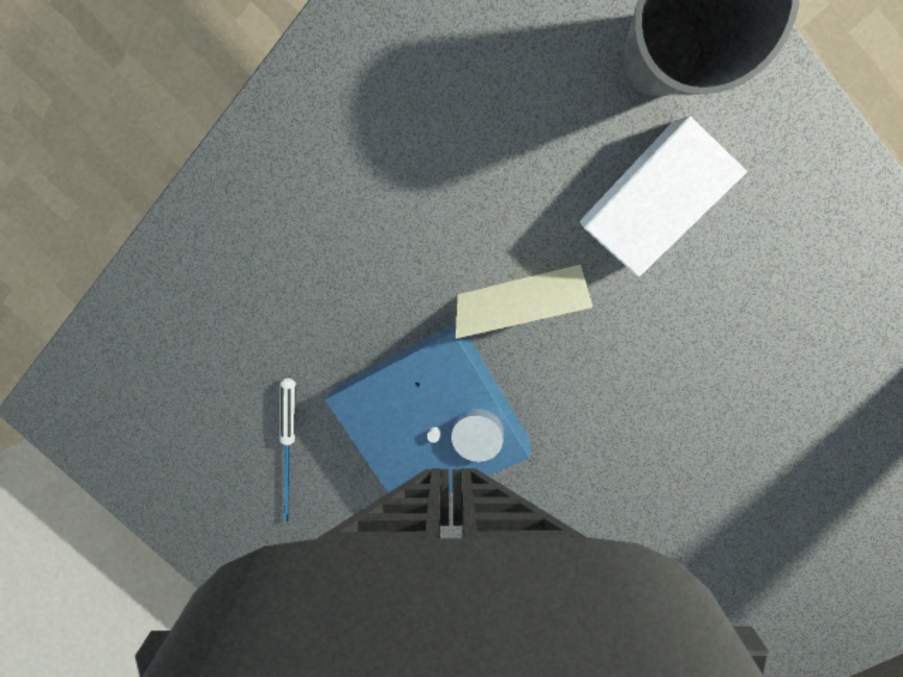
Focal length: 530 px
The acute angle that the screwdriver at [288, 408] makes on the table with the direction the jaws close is 83 degrees.
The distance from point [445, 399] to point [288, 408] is 0.142m.
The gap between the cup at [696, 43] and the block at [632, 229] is 0.013m.
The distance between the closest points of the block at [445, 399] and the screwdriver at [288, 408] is 0.035m.
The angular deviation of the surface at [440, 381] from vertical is 90 degrees.
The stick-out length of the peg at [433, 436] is 0.007m.
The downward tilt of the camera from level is 70 degrees.
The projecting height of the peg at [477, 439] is 0.012m.
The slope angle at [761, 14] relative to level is 84 degrees.
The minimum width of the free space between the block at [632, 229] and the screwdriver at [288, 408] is 0.266m.
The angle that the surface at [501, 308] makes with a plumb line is 21 degrees.
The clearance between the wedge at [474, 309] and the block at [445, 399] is 0.005m.
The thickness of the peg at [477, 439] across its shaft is 0.039m.
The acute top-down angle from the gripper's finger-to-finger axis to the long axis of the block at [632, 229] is 50 degrees.
